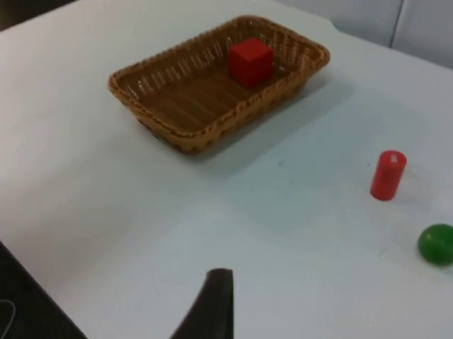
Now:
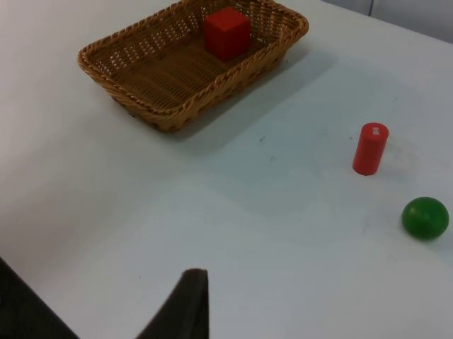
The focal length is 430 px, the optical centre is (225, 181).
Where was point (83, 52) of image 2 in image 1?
[113, 77]
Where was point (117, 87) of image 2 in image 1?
[144, 110]
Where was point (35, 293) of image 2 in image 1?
[59, 303]
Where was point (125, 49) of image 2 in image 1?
[153, 74]
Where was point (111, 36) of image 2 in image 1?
[140, 62]
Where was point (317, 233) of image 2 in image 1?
[333, 256]
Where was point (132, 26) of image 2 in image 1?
[161, 53]
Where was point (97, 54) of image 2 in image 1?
[126, 78]
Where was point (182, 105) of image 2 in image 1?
[205, 129]
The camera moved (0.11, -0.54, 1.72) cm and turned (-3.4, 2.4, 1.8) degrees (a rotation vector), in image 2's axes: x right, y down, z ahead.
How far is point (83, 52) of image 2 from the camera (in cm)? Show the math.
Match in image 1: (113, 77)
Lens distortion: small
Corrected for the turn = (113, 77) rotated by (3.4, -2.4, -1.8) degrees = (88, 52)
Parallax in x = 88 - 83 = 5 px, too small to triangulate
Depth by eye ≈ 57.9 cm
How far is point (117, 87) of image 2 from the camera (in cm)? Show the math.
Match in image 1: (144, 110)
Lens distortion: small
Corrected for the turn = (144, 110) rotated by (3.4, -2.4, -1.8) degrees = (121, 86)
Parallax in x = 121 - 117 = 4 px, too small to triangulate
Depth by eye ≈ 53.5 cm
